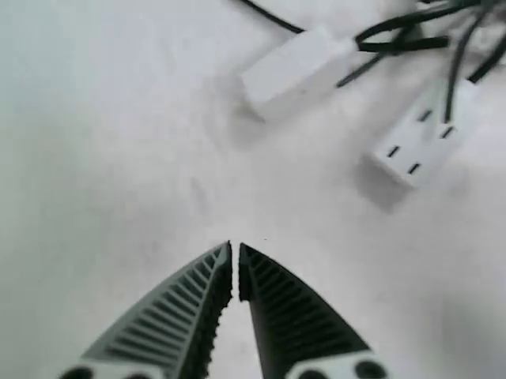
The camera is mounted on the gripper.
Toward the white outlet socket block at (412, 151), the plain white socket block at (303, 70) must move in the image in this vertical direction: down.
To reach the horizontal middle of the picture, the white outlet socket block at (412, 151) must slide left.
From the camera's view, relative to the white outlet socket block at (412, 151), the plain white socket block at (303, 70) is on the left.
